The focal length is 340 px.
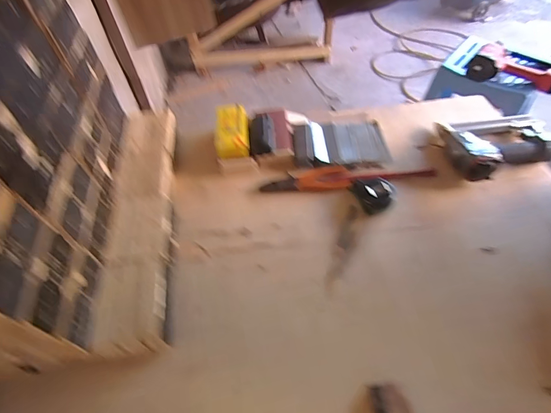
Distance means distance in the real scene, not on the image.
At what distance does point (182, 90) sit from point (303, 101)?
2.060ft

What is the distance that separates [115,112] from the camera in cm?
65.5

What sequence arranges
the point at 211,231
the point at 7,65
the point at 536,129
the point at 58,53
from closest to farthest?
the point at 7,65 → the point at 58,53 → the point at 211,231 → the point at 536,129

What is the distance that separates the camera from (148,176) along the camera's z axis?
2.018ft

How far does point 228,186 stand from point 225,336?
289mm

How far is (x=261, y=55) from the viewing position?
5.951ft

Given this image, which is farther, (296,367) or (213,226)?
(213,226)

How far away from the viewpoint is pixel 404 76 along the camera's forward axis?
1.800 metres

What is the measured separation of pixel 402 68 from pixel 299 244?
5.315ft

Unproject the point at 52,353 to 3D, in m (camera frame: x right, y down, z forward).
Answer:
(-0.300, 0.198, 0.460)

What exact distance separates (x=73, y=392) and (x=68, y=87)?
16.72 inches

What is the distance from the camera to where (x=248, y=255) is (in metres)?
0.573

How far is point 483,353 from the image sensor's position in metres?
0.449

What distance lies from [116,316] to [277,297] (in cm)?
22.8

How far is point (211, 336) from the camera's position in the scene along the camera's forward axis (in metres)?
0.493

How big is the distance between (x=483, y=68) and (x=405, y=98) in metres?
0.714

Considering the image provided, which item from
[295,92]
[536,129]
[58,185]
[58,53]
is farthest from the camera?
[295,92]

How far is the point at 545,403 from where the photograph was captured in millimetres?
413

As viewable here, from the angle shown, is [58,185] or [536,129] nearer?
[58,185]

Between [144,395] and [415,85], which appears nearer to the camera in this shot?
[144,395]

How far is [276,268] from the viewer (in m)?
0.560

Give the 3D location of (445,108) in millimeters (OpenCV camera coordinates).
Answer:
(393, -225, 772)

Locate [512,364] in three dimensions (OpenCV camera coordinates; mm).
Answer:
(310, 206, 436)
